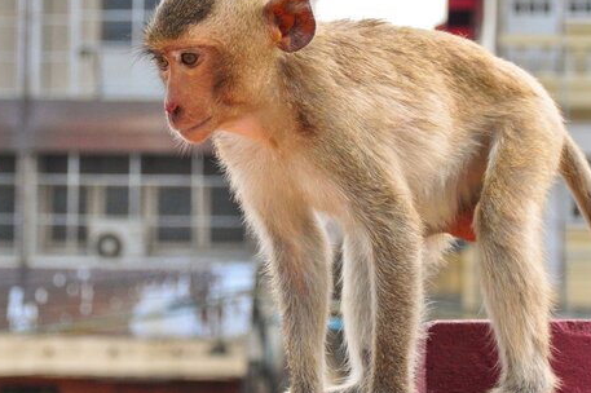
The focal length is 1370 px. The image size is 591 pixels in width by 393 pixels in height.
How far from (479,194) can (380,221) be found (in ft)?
1.91

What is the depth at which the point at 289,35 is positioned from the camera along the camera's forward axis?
3.71 metres

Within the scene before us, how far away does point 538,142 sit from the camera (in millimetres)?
4095

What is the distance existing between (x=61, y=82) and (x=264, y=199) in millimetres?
17425

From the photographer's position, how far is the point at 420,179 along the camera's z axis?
400 cm

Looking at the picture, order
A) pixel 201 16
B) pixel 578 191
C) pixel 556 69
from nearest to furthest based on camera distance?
pixel 201 16 → pixel 578 191 → pixel 556 69

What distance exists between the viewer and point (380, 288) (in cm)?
368

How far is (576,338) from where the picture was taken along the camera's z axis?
4022 millimetres

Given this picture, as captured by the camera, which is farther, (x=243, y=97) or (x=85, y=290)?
(x=85, y=290)

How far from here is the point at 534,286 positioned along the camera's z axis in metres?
3.91

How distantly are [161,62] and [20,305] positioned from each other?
16909 millimetres

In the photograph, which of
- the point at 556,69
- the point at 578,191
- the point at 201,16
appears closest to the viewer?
the point at 201,16

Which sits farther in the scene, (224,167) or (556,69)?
(556,69)

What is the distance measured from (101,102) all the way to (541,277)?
1697cm

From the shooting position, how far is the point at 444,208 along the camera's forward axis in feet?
13.8

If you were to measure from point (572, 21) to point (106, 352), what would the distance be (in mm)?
8088

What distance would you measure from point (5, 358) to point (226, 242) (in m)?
3.66

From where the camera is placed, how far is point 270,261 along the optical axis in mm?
4143

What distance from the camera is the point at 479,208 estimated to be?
397 cm

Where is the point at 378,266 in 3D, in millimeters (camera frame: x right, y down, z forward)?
(222, 189, 3686)

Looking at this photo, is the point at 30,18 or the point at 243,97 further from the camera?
the point at 30,18

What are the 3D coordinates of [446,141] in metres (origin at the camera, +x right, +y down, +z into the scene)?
(0.44, -0.16, 4.02)

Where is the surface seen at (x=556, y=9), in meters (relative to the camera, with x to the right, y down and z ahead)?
(3.65, -2.61, 19.13)
